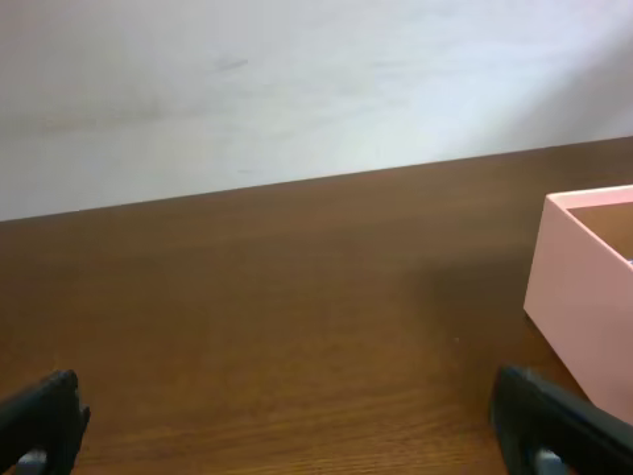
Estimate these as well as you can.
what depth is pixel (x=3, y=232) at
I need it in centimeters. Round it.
Pixel (x=3, y=232) lies at roughly 58 centimetres from the camera.
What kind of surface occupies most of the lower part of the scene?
It is a brown surface with a wood-like appearance.
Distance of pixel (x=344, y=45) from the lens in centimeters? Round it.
The camera depth at pixel (x=344, y=45) is 55 centimetres.
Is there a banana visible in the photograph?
No, there is not.
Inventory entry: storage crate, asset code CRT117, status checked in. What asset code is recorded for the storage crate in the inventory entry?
CRT117
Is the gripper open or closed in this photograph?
The gripper is open.
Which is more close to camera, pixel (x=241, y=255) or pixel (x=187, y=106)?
Between pixel (x=241, y=255) and pixel (x=187, y=106), the one that comes first in depth is pixel (x=241, y=255).
